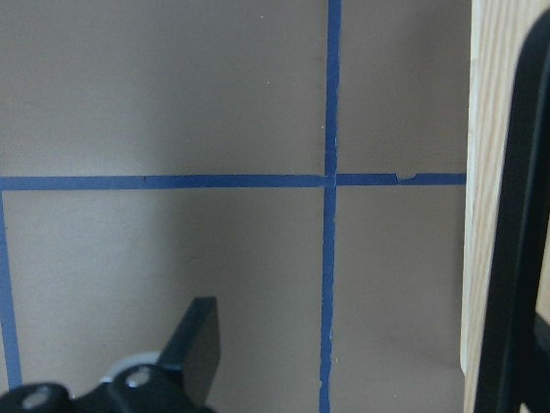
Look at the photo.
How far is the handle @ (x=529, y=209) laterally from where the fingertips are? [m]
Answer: right by 0.037 m
